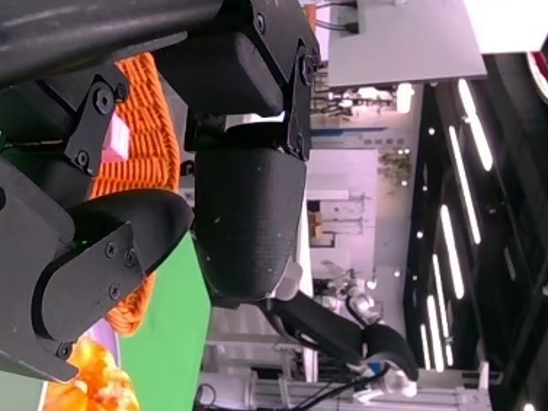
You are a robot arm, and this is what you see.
Farther one, the spot at (492, 343) or the spot at (544, 199)?

The spot at (492, 343) is the more distant one.

Depth estimate for the spot at (487, 188), please. Measure in m.

Roughly 5.44 m.

Check if the spot at (510, 119) is closer to camera than the spot at (351, 349).

No.

